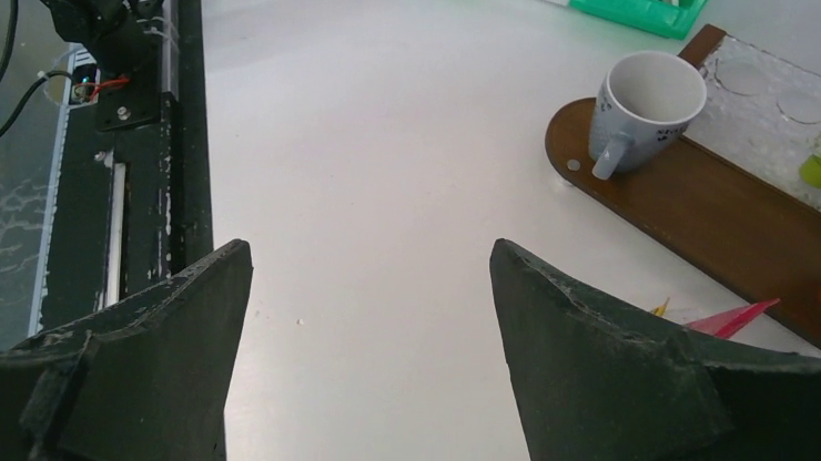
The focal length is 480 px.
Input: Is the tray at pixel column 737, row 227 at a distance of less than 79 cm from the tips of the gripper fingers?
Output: Yes.
